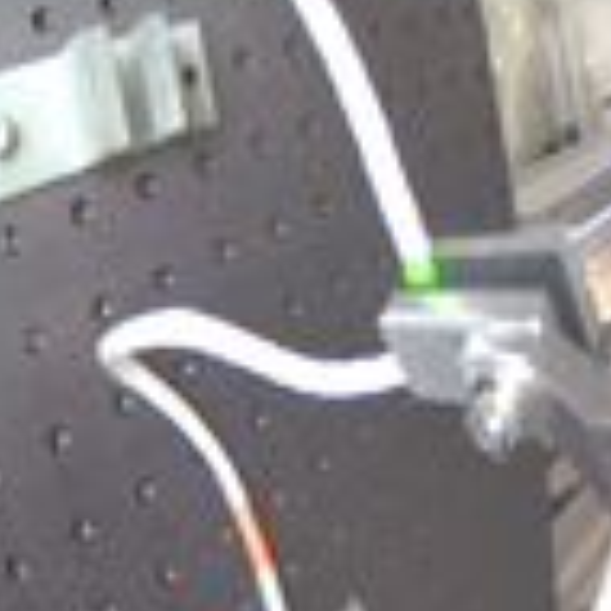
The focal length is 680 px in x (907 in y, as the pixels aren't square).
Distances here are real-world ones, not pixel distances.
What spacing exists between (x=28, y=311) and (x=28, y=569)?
61mm

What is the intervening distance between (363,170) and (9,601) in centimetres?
18.5

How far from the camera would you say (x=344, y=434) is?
278 millimetres

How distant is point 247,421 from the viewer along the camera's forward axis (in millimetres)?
249

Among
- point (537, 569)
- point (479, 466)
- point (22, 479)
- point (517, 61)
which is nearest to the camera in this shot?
point (22, 479)

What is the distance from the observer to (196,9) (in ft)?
0.77

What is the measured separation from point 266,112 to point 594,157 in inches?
11.25

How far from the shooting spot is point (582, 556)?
1.462 ft

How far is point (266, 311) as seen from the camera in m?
0.25

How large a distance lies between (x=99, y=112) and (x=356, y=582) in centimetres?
18.2

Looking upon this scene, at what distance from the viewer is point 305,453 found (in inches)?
10.45

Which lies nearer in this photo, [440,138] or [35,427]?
[35,427]

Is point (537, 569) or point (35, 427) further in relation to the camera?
point (537, 569)

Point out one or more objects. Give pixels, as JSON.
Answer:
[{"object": "cable", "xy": [350, 106]}]

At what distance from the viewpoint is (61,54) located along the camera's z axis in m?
0.20

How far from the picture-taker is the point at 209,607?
0.784 feet

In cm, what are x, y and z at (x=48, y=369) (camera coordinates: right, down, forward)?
(-8.0, 1.5, 20.3)

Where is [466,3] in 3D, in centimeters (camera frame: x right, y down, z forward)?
(8.2, -11.5, 32.9)
